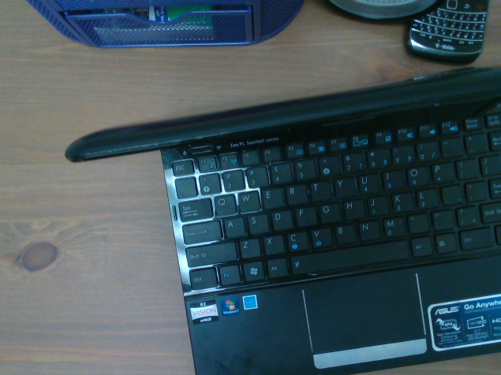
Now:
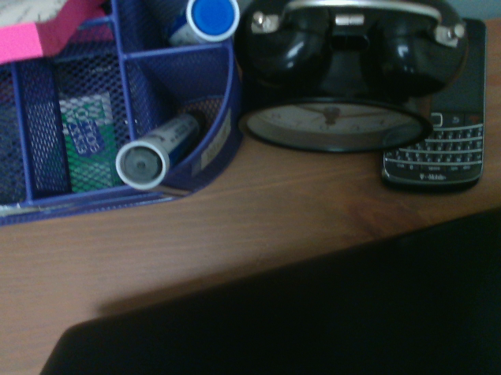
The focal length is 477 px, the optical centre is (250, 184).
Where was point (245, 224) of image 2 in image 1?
[297, 72]
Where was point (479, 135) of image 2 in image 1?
[482, 20]
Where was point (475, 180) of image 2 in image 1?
[476, 54]
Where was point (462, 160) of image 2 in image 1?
[468, 37]
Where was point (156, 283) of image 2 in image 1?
[223, 107]
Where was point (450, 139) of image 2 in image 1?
[461, 19]
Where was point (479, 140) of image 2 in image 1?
[482, 24]
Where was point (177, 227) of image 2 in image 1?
[243, 67]
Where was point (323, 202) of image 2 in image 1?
[358, 62]
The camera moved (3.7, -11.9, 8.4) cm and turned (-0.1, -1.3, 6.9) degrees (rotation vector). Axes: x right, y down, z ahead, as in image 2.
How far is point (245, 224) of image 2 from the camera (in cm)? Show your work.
In image 1: (297, 72)
Lens distortion: small
With the camera's turn undone = (297, 72) rotated by (0.1, 1.3, -6.9) degrees = (294, 65)
Parallax in y = 65 − 224 = -159 px
Pixels from centre = 65 − 184 = -119 px
Depth = (focal length × move down − pixels from centre × move ahead) / parallax = (477 × (-11.9) − (-119) × 8.4) / (-159) = (-5676.3 − (-999.6)) / (-159) = -4676.7 / (-159) = 29.4 cm
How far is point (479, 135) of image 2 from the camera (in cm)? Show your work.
In image 1: (482, 20)
Lens distortion: small
With the camera's turn undone = (482, 20) rotated by (0.1, 1.3, -6.9) degrees = (474, -10)
Parallax in y = -10 − 135 = -145 px
Pixels from centre = -10 − 184 = -194 px
Depth = (focal length × move down − pixels from centre × move ahead) / parallax = (477 × (-11.9) − (-194) × 8.4) / (-145) = (-5676.3 − (-1629.6)) / (-145) = -4046.7 / (-145) = 27.9 cm
